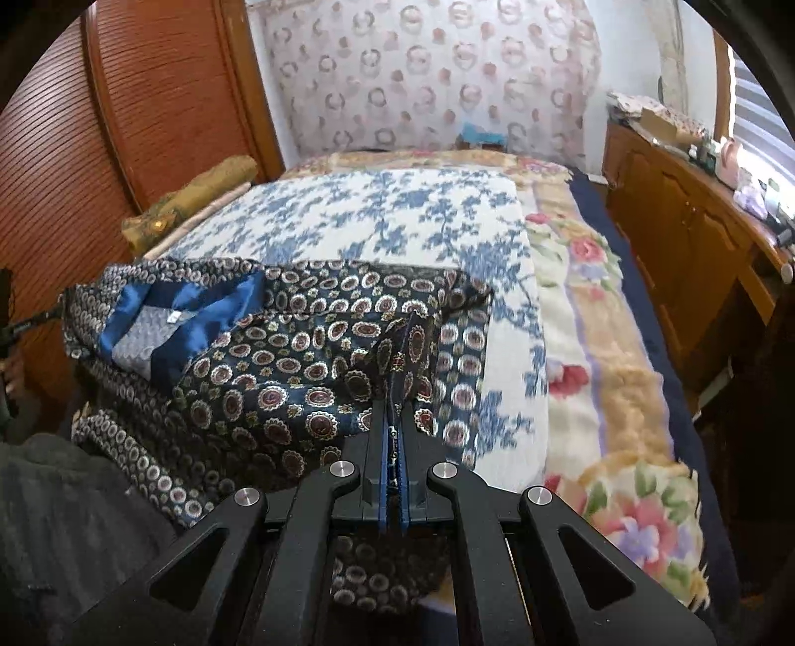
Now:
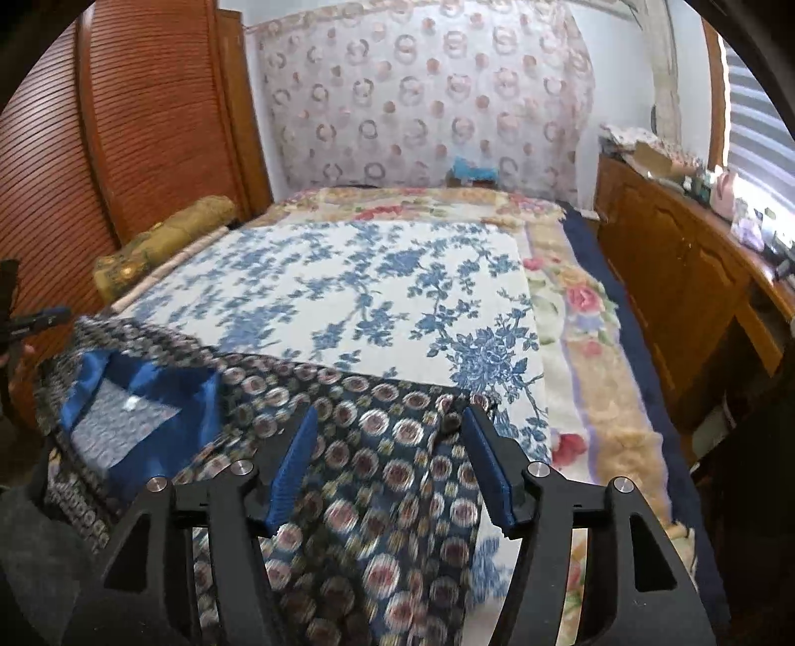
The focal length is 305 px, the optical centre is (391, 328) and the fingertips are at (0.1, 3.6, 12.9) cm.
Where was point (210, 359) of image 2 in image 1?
[251, 266]
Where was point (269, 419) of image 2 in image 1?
[302, 297]
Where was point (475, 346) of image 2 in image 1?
[476, 254]
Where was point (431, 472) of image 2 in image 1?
[440, 336]
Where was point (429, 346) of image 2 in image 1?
[437, 254]
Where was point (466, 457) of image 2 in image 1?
[469, 324]
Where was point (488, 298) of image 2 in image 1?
[487, 222]
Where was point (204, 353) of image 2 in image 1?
[246, 263]
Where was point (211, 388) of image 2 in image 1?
[253, 279]
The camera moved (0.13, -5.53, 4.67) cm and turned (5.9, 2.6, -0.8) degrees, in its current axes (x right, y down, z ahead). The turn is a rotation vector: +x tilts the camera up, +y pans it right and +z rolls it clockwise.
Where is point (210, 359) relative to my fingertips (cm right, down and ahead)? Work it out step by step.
Match in image 1: (251, 266)
Lens distortion: too large to triangulate
Depth ≈ 21.0 cm
Right of the camera ≈ -14.3 cm
Down from the camera ≈ 2.5 cm
Offset = (right, down, depth) − fingertips = (-14.3, 2.5, 21.0) − (0.1, 3.6, 12.9) = (-14.4, -1.1, 8.1) cm
Between the fingers? no
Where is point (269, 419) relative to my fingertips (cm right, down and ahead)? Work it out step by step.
Match in image 1: (302, 297)
Lens distortion: too large to triangulate
Depth ≈ 17.4 cm
Right of the camera ≈ -7.6 cm
Down from the camera ≈ 5.7 cm
Offset = (right, down, depth) − fingertips = (-7.6, 5.7, 17.4) − (0.1, 3.6, 12.9) = (-7.7, 2.1, 4.5) cm
Between the fingers? no
